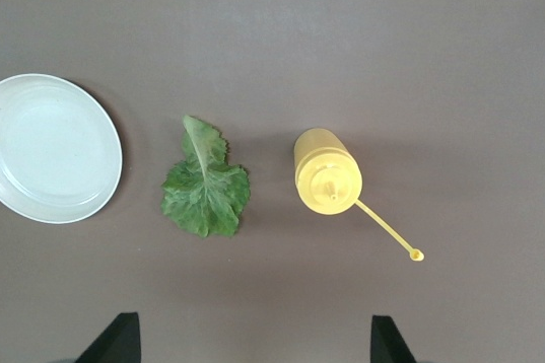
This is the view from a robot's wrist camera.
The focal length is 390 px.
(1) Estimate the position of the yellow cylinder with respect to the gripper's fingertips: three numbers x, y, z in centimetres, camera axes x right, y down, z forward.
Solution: (4.9, -6.8, 19.9)
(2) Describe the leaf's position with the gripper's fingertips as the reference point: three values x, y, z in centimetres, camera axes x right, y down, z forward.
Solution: (-9.6, -4.9, 36.2)
